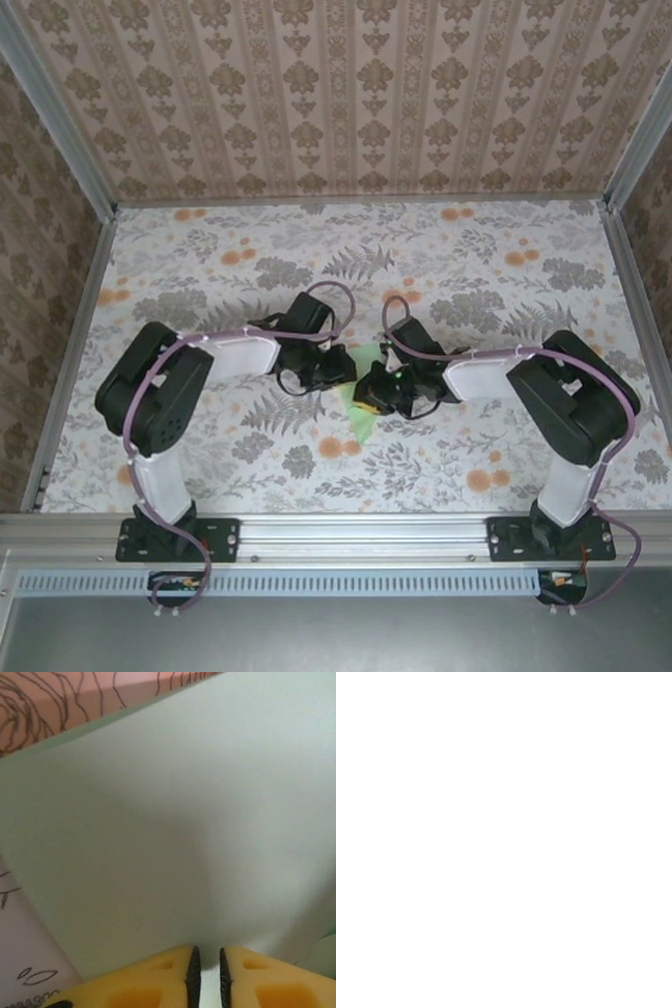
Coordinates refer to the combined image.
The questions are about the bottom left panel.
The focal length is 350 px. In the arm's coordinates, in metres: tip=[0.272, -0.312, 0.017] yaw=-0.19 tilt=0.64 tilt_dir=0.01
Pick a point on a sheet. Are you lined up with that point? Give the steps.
Sheet: at (182, 818)
Spot straight below the gripper: (204, 957)
Gap right in the image ≈ -0.006 m
Gap up in the image ≈ 0.042 m
Image right, in the arm's axes = (cos(yaw), sin(yaw)) = (cos(-0.19), sin(-0.19)) = (0.982, -0.189)
Image up, in the arm's axes = (-sin(yaw), cos(yaw)) = (0.189, 0.982)
Move = gap right * image right + gap up * image up = -0.006 * (0.982, -0.189) + 0.042 * (0.189, 0.982) = (0.002, 0.042) m
Goal = tip + move = (0.272, -0.312) + (0.002, 0.042) = (0.274, -0.270) m
Length of the move = sqrt(0.002^2 + 0.042^2) = 0.042 m
Lined up (within 0.02 m)? 0.042 >= 0.02, so no
